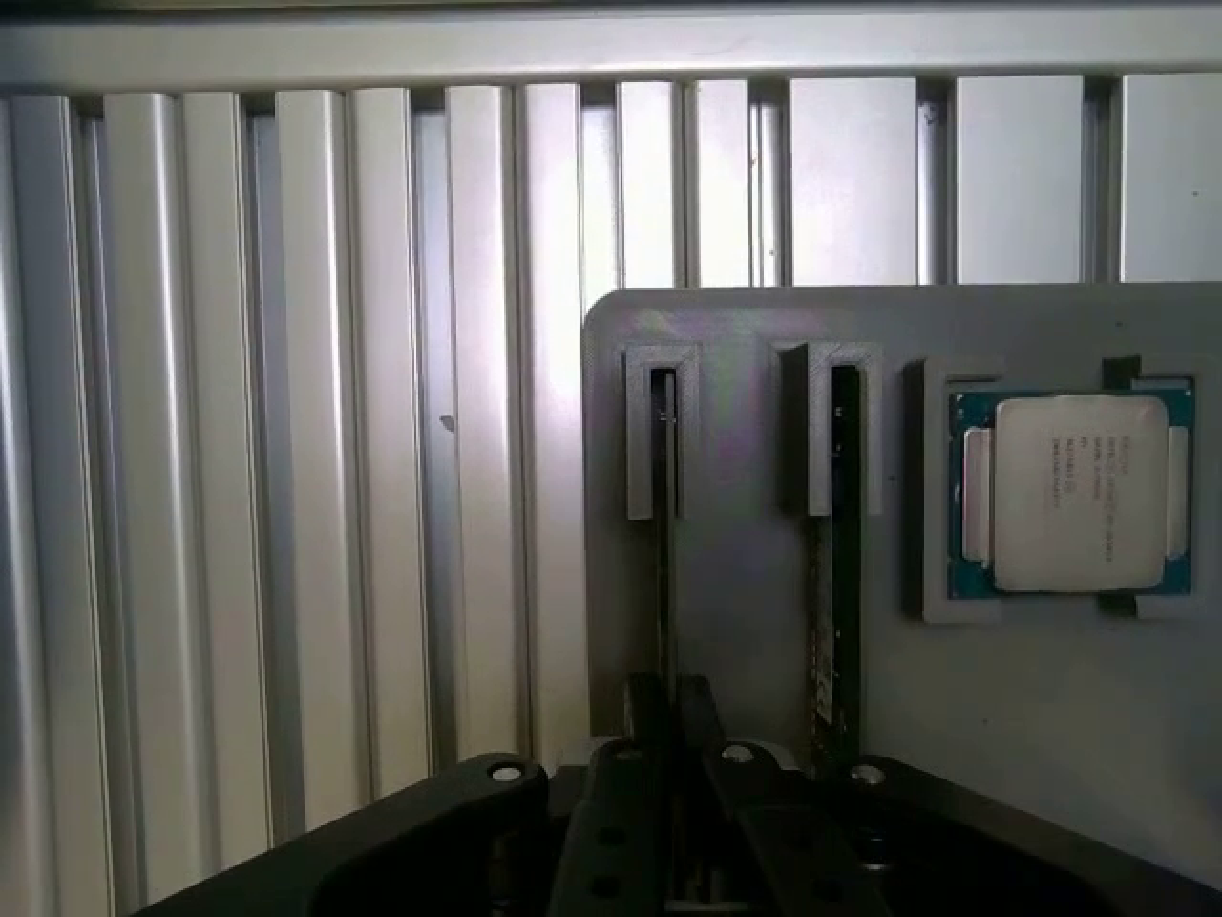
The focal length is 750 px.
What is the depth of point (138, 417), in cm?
18.0
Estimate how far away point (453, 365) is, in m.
0.182
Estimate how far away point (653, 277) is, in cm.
17.8
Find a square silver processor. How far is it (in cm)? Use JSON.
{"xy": [1083, 524], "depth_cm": 15.8}
